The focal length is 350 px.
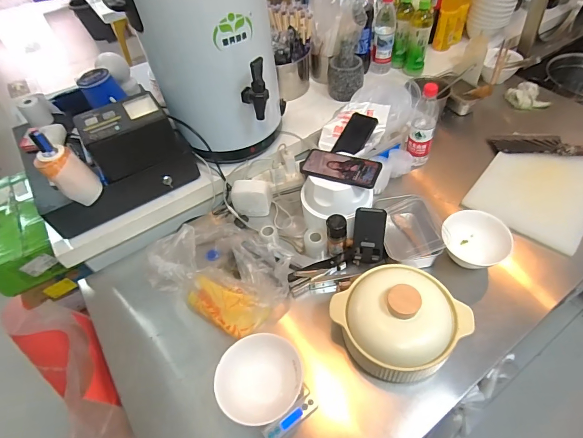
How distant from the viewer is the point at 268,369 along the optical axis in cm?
61.0

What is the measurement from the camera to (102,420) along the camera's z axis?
72.6cm

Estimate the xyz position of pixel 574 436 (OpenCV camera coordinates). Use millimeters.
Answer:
(1089, 837, 1243)

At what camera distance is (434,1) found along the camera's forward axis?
3.883ft

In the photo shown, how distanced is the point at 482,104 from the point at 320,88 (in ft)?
2.057

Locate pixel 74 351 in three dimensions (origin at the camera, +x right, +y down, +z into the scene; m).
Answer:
(-0.462, 0.287, 0.796)

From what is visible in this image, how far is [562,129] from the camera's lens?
112.6 cm

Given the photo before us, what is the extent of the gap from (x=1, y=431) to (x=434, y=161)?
2.075 m

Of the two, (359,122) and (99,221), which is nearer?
(99,221)

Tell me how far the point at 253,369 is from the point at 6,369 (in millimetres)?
1636

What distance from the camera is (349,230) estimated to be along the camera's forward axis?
79.0 centimetres

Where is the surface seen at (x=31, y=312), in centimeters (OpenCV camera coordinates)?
(-60.0, 22.0, 87.3)

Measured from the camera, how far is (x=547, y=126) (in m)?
1.169

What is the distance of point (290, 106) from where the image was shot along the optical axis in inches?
44.59

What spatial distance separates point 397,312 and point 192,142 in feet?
2.088

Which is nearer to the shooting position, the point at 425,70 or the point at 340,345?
the point at 340,345

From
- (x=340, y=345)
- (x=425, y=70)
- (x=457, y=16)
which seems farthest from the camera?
(x=425, y=70)

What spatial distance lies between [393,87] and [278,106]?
0.341 metres

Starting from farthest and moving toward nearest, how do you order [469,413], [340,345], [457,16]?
1. [457,16]
2. [469,413]
3. [340,345]

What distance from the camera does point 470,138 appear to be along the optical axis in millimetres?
1145

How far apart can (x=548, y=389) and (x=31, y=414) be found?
2227 millimetres

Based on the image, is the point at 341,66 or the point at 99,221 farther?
the point at 341,66

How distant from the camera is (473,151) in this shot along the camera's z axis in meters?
1.154
